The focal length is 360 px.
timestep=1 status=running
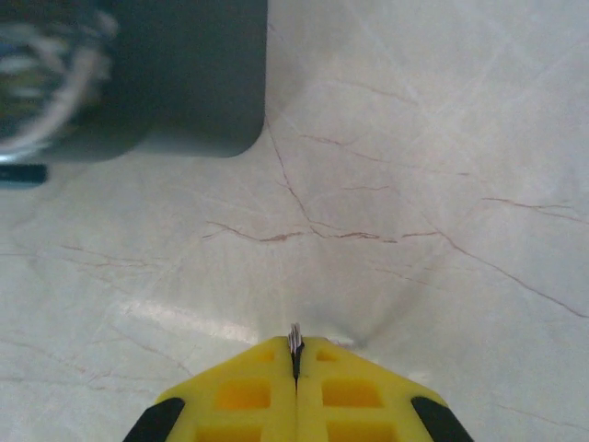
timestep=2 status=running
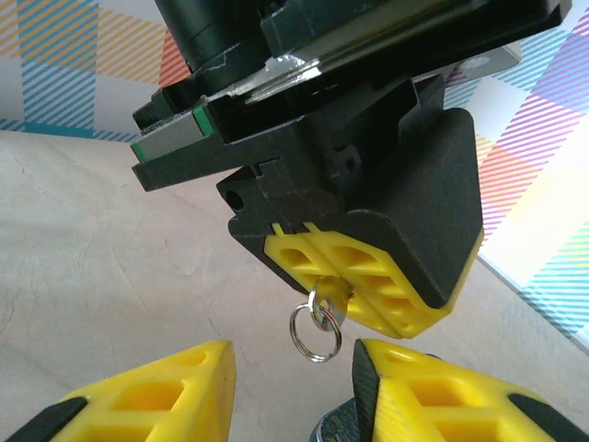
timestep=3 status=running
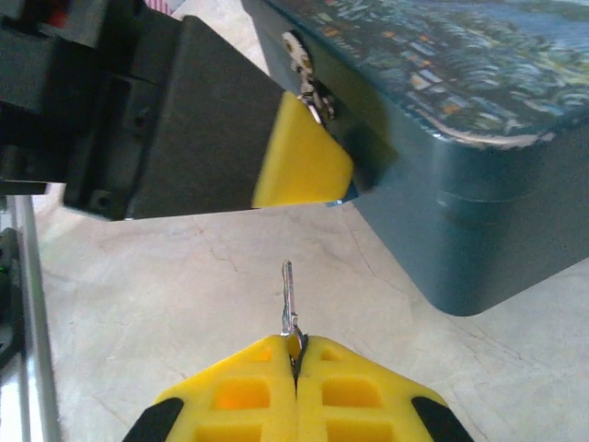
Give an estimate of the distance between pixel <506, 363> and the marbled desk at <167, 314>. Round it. 19 cm
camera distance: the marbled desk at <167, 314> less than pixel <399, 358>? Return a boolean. false
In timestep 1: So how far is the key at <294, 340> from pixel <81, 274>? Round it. 8 cm
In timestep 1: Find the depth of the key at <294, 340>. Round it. 9 cm
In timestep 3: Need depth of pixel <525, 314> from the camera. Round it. 14 cm
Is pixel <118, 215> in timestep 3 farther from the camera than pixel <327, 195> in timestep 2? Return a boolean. true
